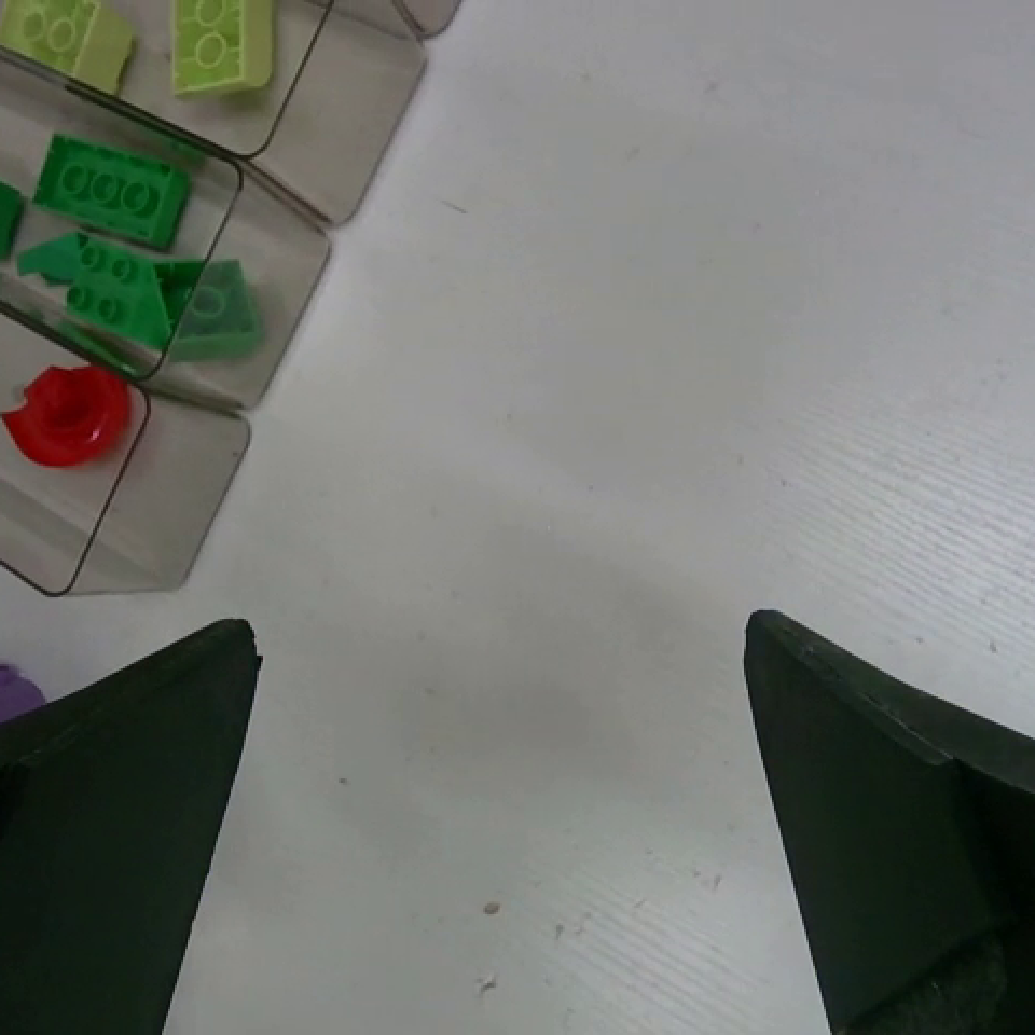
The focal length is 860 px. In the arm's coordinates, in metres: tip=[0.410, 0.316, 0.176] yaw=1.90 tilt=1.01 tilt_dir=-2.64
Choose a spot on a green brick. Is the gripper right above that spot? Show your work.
Green brick: pixel (225, 37)
Going straight down, the gripper lands at: (624, 625)
Error right in the picture ~ -0.138 m
Error up in the picture ~ 0.216 m
Picture right, in the arm's axes = (cos(yaw), sin(yaw)) = (cos(1.90), sin(1.90)) = (-0.323, 0.946)
Picture up, in the arm's axes = (-sin(yaw), cos(yaw)) = (-0.946, -0.323)
Move = error right * picture right + error up * picture up = -0.138 * (-0.323, 0.946) + 0.216 * (-0.946, -0.323) = (-0.160, -0.200) m
Target = tip + move = (0.410, 0.316) + (-0.160, -0.200) = (0.250, 0.116) m
Length of the move = sqrt((-0.160)**2 + (-0.200)**2) = 0.256 m
Lined up (within 0.02 m)? 0.256 >= 0.02, so no
